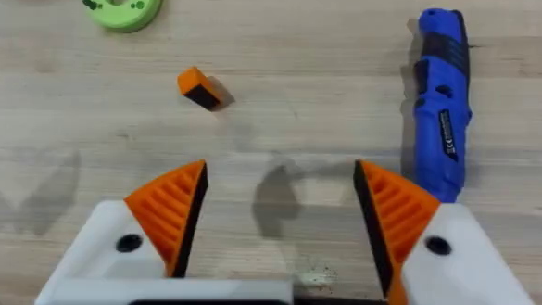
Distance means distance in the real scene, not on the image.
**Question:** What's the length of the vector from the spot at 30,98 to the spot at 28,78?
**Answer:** 2.6 cm

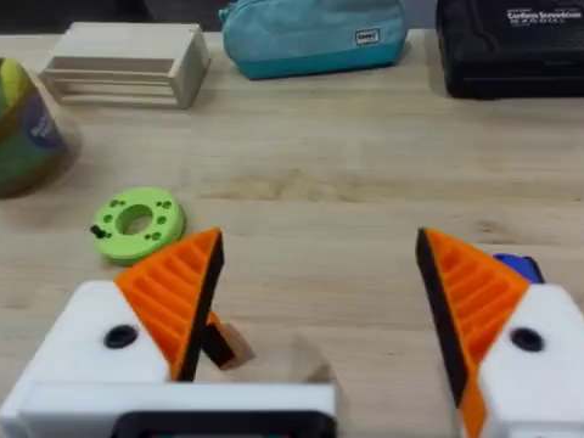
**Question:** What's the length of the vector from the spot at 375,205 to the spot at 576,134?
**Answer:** 24.8 cm

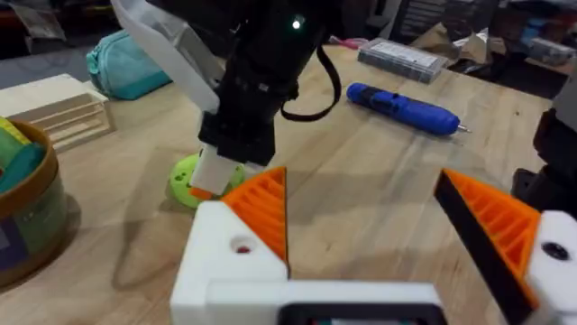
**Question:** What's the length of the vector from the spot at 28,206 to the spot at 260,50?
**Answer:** 22.0 cm

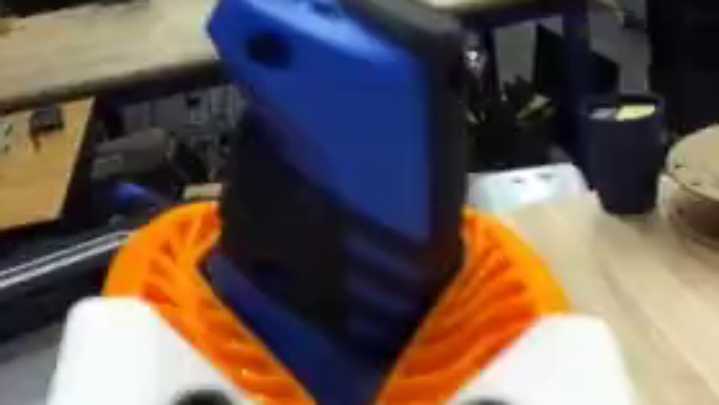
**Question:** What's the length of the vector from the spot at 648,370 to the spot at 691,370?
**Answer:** 3.0 cm

